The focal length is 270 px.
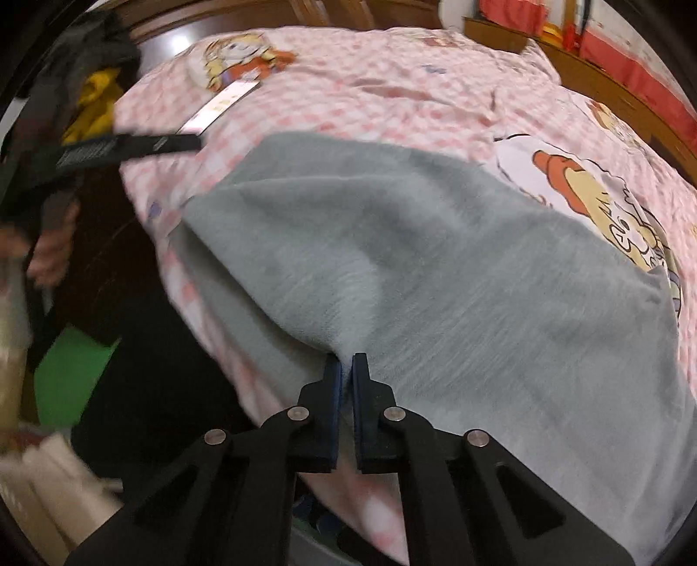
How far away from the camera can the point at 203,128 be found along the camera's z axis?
305mm

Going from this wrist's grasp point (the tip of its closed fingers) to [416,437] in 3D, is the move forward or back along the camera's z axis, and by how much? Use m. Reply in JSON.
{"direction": "back", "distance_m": 0.064}

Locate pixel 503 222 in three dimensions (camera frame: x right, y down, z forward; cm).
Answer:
(9.0, -4.2, 13.5)

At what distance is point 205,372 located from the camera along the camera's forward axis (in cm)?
19.1

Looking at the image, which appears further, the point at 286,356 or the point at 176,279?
the point at 176,279

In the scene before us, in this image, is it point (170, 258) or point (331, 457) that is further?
point (170, 258)

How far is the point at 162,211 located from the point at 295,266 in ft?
0.793

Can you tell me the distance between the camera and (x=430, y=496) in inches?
1.75

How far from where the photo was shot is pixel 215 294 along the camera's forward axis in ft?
0.565

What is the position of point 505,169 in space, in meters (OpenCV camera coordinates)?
(0.155, -0.123, 0.213)

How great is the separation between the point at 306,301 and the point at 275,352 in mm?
36

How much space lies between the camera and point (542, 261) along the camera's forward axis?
0.415ft

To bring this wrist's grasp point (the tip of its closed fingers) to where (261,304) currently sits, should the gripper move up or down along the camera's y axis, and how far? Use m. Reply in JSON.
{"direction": "up", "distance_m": 0.030}

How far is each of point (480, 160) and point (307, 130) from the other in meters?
0.171

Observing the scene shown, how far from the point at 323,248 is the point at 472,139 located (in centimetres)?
23.9

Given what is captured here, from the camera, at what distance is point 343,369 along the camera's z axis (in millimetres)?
110

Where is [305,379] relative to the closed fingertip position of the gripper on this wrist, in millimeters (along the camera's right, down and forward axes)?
(-24, 8, 5)

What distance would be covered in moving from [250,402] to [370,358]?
9.8 cm

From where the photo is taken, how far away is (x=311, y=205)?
0.498 ft

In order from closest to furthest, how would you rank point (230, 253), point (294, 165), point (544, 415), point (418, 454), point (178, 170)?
point (418, 454), point (544, 415), point (230, 253), point (294, 165), point (178, 170)

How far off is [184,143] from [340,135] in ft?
0.461

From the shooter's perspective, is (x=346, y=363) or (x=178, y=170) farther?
(x=178, y=170)

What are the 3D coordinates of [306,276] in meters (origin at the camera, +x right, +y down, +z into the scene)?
(-0.023, -0.009, 0.138)

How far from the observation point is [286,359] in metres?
0.139

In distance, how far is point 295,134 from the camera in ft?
0.701

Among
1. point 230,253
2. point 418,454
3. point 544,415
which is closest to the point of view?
point 418,454

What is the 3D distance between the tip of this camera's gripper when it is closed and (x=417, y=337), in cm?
3.5
